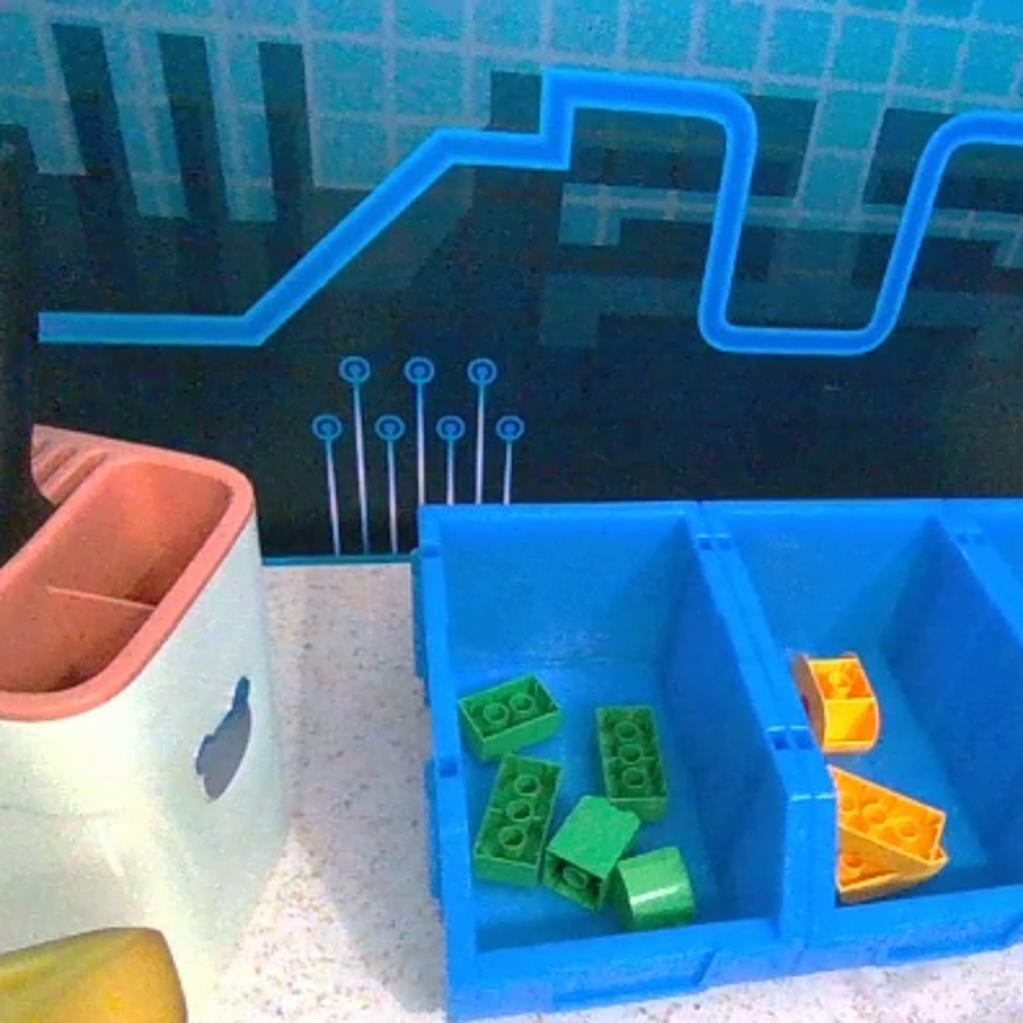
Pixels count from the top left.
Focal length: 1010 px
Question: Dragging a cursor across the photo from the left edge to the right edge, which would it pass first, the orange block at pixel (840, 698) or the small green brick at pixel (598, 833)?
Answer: The small green brick

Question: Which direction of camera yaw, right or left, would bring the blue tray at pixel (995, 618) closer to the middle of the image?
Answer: Right

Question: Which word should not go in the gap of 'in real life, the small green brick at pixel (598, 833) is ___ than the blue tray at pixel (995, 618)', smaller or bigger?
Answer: Bigger

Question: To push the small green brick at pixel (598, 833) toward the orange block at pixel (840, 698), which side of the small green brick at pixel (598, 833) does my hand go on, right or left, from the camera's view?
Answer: Left

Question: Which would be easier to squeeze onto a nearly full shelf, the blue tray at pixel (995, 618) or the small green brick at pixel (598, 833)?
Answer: The small green brick

